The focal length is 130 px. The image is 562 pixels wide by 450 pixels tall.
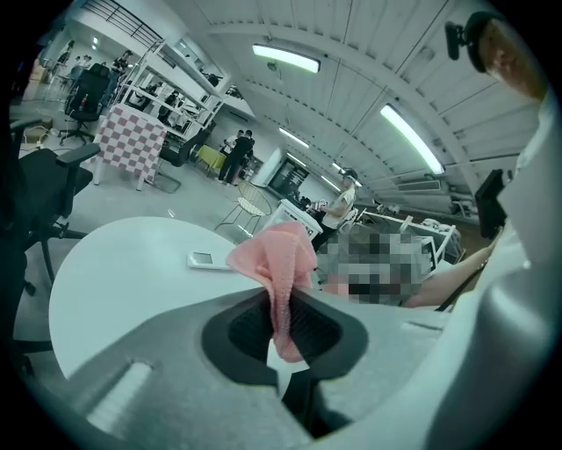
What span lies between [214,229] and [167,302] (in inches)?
59.59

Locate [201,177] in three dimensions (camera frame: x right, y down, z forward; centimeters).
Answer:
(-179.4, -104.7, 266.9)

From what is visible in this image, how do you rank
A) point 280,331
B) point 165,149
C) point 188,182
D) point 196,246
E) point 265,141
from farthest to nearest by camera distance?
point 265,141 → point 188,182 → point 165,149 → point 196,246 → point 280,331

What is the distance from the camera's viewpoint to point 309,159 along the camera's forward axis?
13.510 ft

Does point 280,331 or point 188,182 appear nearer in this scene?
point 280,331

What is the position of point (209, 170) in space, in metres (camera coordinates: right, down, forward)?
(-1.887, -1.409, 3.142)

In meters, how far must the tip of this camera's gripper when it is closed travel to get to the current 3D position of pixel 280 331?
0.040

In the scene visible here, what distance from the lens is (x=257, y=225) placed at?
8.077 ft

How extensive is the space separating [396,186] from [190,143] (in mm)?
4518

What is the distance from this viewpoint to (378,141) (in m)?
2.198

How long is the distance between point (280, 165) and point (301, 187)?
99.9 cm

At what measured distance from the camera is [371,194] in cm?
416.7

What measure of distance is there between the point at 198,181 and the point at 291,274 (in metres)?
2.979

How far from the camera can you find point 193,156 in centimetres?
303.8

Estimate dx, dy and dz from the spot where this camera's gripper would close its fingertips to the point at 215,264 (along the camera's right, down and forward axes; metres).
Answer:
(-0.167, 0.047, 0.189)

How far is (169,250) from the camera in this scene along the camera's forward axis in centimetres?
24.7

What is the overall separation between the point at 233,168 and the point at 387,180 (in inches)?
167.03

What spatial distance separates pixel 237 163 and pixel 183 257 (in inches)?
133.29

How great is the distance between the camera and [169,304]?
162 millimetres

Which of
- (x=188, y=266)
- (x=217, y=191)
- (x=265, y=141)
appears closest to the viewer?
(x=188, y=266)

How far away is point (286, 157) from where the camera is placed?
408.8cm

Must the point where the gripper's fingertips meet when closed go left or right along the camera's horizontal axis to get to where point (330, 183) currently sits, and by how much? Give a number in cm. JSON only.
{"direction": "right", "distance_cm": 166.7}

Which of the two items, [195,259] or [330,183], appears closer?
[195,259]

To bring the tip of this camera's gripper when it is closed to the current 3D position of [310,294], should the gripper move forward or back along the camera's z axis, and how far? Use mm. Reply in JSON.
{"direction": "back", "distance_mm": 26}

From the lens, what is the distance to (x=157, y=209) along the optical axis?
109.2cm

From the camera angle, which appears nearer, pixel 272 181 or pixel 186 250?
pixel 186 250

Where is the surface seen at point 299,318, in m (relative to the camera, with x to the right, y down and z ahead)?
(0.013, 0.067, 0.082)
